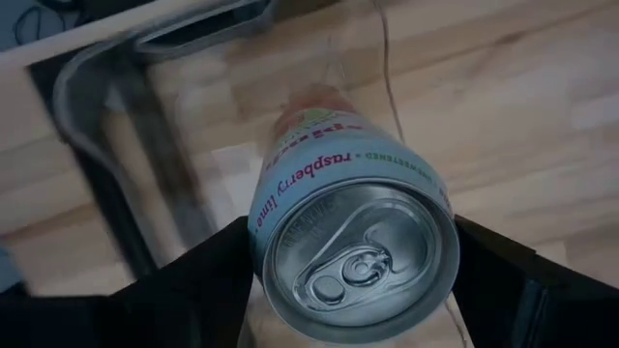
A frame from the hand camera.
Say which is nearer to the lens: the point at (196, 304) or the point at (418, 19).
The nearer one is the point at (196, 304).
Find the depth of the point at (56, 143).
About 27.1 cm from the camera.
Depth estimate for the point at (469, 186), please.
27.6 cm.
